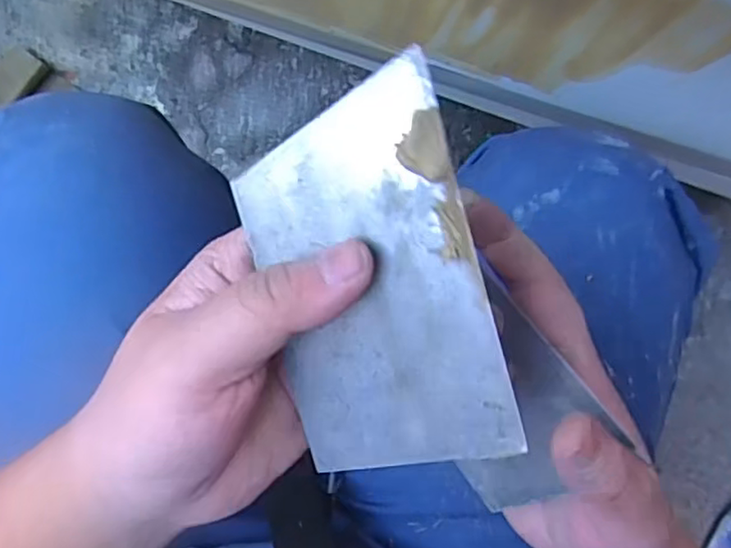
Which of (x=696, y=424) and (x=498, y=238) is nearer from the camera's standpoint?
(x=498, y=238)

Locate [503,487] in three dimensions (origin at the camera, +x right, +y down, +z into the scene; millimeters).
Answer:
(57, 88, 268)

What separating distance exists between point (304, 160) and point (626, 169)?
0.692ft

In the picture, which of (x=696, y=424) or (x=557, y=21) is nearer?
(x=557, y=21)

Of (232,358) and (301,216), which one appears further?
(301,216)

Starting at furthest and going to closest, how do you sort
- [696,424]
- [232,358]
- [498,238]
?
[696,424], [498,238], [232,358]

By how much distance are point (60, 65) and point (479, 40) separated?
1.928 feet

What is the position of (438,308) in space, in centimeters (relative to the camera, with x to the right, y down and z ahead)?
(2.2, 1.1, 19.8)

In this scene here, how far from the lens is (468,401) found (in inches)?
7.92

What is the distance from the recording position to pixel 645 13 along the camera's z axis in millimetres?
361

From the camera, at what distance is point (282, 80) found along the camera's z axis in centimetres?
80.0

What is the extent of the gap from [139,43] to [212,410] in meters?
0.730

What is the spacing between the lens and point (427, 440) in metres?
0.209

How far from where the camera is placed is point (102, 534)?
22.8 cm

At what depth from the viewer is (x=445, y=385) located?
203mm

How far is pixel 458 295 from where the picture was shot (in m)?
0.195

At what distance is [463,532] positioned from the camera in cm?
35.7

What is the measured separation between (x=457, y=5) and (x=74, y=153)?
0.243m

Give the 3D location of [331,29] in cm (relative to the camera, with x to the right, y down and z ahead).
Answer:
(-2.3, -17.0, 45.4)

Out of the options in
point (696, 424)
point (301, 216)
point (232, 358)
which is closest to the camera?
point (232, 358)

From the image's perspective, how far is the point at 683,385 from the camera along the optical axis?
77.2 cm

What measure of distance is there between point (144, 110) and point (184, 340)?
0.274 metres

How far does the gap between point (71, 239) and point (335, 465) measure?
223mm
